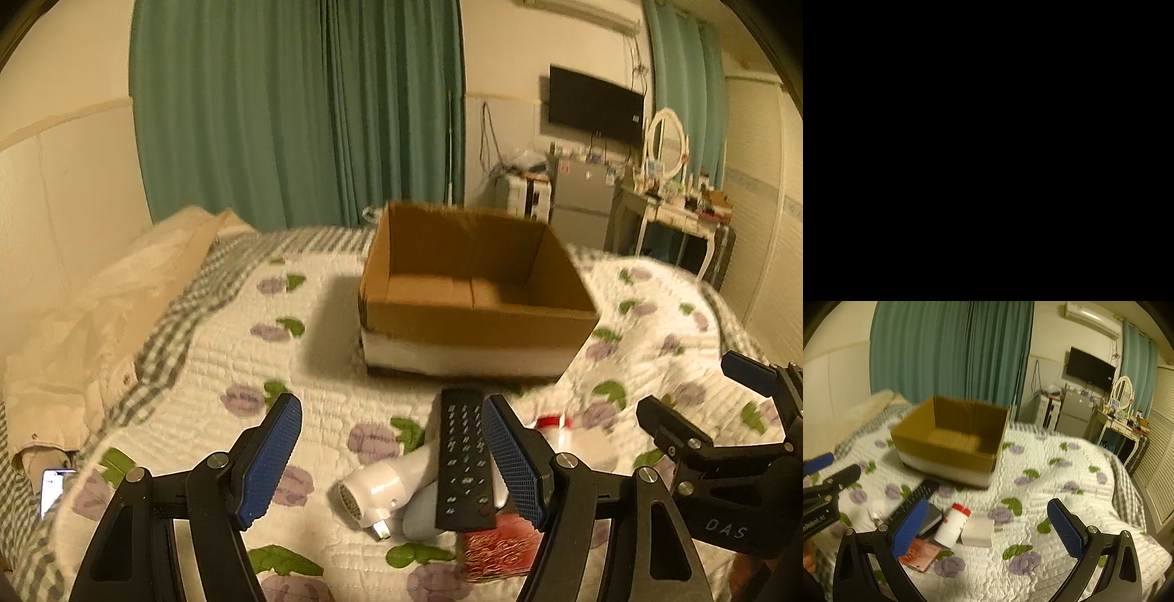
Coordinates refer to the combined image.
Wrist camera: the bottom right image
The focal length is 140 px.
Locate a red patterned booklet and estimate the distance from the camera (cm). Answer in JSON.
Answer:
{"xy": [919, 556], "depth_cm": 16.1}

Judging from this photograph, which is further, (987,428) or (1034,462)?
(987,428)

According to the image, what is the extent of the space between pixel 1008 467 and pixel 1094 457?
0.901ft

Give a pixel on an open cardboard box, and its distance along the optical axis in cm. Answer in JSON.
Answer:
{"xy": [951, 442], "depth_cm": 39.8}

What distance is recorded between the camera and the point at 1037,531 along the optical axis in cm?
21.1

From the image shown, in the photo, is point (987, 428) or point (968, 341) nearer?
point (987, 428)

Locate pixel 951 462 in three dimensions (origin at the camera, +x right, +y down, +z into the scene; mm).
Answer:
(-63, 10, 246)

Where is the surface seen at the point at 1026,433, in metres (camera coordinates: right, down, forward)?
(0.130, -0.076, 0.468)

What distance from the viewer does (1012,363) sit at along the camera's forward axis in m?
1.770

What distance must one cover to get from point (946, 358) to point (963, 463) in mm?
1758

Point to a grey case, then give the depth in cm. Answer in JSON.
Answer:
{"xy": [930, 519], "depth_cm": 22.3}

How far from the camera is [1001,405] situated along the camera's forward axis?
2.173 m

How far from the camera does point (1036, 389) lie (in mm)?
1812

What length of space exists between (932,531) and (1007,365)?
7.320ft

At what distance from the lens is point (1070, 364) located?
4.545 ft

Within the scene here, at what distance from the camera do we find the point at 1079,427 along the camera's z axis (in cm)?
151.9

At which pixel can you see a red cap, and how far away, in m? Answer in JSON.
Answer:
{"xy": [961, 509], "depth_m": 0.224}

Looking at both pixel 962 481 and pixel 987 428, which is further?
pixel 987 428

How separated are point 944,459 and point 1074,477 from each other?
0.283 metres

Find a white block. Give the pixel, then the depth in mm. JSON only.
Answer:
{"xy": [979, 533], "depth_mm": 207}

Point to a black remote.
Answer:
(914, 498)

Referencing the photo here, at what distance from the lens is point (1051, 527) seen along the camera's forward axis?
8.08 inches

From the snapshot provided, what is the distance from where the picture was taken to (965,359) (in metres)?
1.833
